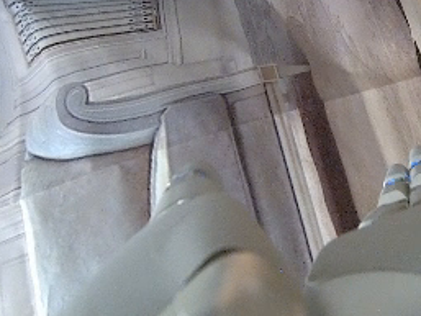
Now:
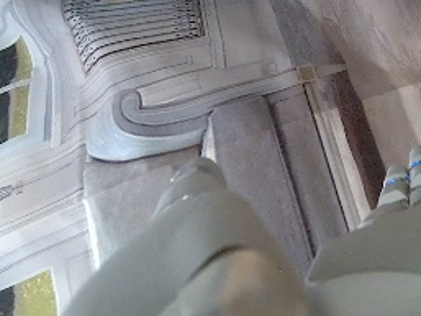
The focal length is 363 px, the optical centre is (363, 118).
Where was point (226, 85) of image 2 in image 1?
[182, 83]
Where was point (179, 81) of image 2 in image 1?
[131, 76]
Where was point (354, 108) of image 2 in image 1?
[316, 111]
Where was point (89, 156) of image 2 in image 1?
[28, 153]
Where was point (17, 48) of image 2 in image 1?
out of view
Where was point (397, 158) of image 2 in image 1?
[360, 161]
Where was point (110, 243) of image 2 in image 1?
[49, 246]
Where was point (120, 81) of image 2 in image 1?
[65, 74]
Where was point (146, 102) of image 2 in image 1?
[94, 97]
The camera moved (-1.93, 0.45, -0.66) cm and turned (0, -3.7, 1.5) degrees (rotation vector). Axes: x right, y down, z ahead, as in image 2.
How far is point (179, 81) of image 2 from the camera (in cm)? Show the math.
Same point in image 1: (131, 76)
Lens distortion: small
Corrected for the turn = (131, 76) rotated by (0, 3.7, -1.5) degrees = (162, 83)
Shift in x = 162 - 179 = -17 px
Pixels from centre = 162 - 363 = -201 px
Depth = (focal length × move right - pixels from centre × move ahead) / shift = (363 × (-1.93) - (-201) × (-0.66)) / (-17) = (-700.59 - 132.66) / (-17) = -833.25 / (-17) = 49.0 cm
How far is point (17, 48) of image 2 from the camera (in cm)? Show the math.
Same point in image 1: out of view, so can't triangulate
Estimated depth ≈ 58.9 cm
